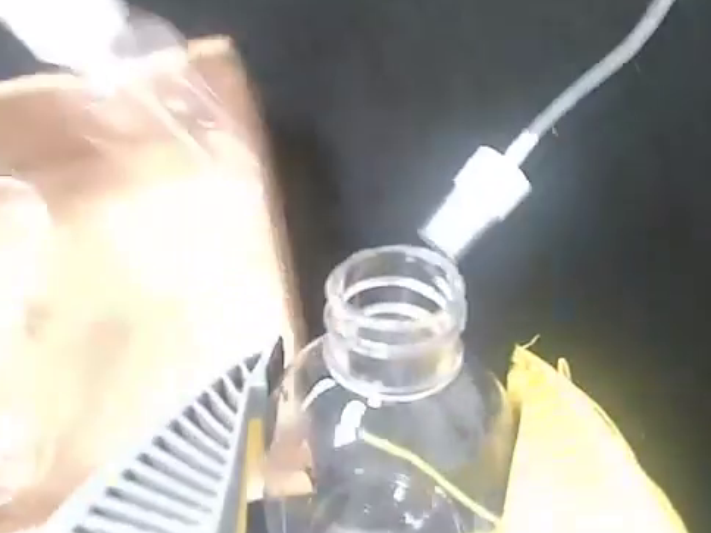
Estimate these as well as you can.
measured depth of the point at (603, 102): 297mm
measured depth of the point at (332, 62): 317mm
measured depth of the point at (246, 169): 286mm
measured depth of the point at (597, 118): 295mm
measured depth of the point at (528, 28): 310mm
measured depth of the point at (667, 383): 262mm
